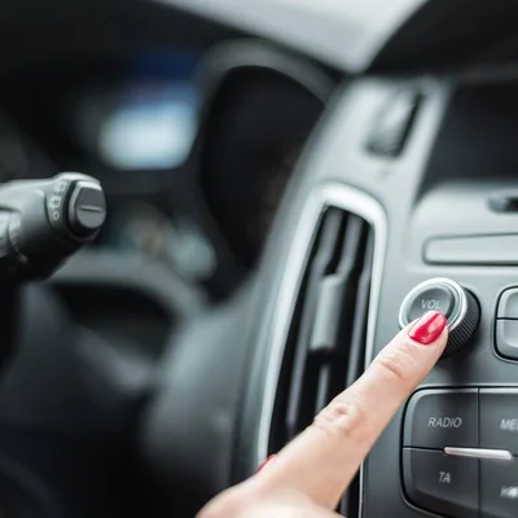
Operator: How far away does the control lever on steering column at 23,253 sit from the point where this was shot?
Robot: 65.2 cm.
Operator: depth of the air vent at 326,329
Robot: 67.2 cm.
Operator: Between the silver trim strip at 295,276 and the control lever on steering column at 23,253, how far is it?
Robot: 11.9 cm.
